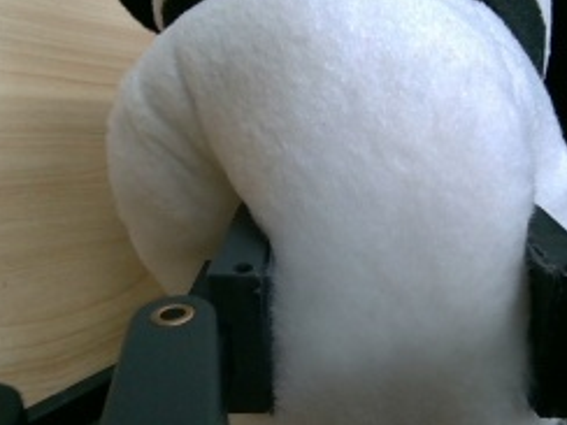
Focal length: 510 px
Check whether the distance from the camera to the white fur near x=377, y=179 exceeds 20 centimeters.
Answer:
No
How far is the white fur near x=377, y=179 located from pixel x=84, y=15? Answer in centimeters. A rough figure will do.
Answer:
It's about 29 centimeters.
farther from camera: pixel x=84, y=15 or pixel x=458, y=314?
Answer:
I'd go with pixel x=84, y=15.
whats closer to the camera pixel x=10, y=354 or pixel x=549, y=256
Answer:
That's pixel x=549, y=256.
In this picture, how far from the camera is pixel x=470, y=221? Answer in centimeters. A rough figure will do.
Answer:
8 centimeters.
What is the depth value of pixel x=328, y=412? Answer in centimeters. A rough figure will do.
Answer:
Close to 8 centimeters.
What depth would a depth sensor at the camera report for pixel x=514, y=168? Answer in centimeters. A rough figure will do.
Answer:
8 centimeters, roughly.
